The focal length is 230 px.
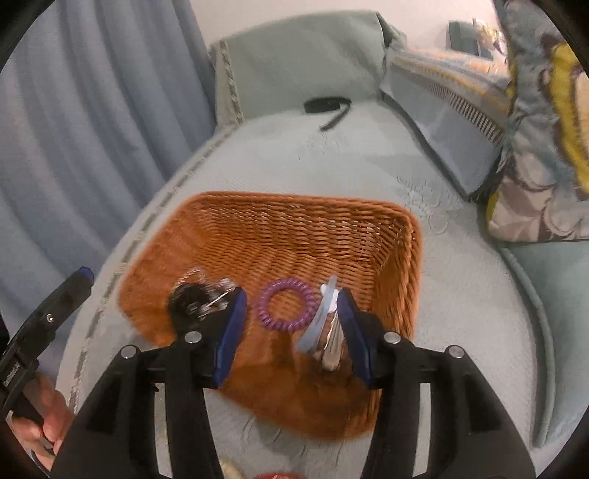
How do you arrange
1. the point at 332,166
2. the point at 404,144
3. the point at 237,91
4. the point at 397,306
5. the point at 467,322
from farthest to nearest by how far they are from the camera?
the point at 237,91, the point at 404,144, the point at 332,166, the point at 467,322, the point at 397,306

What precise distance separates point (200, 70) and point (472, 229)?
3.999ft

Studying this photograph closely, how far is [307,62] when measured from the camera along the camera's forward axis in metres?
0.72

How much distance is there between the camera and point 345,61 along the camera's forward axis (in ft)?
2.25

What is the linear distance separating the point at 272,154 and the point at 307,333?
17.05 inches

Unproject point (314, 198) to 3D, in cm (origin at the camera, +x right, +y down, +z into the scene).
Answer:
(2.2, -4.2, 22.6)

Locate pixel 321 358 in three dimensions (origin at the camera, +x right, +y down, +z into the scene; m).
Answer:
(0.022, 0.093, 0.159)

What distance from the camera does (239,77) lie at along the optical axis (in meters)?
0.80

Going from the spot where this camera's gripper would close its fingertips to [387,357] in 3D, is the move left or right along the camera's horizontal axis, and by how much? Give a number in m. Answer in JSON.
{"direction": "right", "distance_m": 0.033}

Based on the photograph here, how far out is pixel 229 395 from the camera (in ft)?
0.39

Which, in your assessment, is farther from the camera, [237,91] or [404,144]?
[237,91]

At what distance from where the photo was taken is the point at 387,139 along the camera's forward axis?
0.46 meters

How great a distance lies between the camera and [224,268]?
0.845 ft

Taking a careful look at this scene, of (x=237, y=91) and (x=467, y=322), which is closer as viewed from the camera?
(x=467, y=322)

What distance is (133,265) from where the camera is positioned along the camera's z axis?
22.8 cm

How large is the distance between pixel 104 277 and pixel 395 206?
52.6 cm

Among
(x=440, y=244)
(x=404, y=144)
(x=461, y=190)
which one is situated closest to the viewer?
(x=440, y=244)

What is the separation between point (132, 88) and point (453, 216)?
91.6cm

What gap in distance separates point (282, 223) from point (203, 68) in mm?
1100

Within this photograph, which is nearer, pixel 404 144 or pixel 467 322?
pixel 467 322

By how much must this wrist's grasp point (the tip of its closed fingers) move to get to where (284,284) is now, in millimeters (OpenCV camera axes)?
(-9, 5, 78)

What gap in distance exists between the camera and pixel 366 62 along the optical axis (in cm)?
67.0

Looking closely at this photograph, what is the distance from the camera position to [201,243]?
30.0 centimetres

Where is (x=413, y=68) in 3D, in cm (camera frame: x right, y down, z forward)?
(35.2, -49.5, 44.8)

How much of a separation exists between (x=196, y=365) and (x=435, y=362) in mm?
86

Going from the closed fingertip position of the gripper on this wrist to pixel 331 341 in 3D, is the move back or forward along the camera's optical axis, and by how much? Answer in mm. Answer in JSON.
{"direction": "forward", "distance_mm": 39}

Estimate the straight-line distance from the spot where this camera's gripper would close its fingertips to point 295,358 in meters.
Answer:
0.07
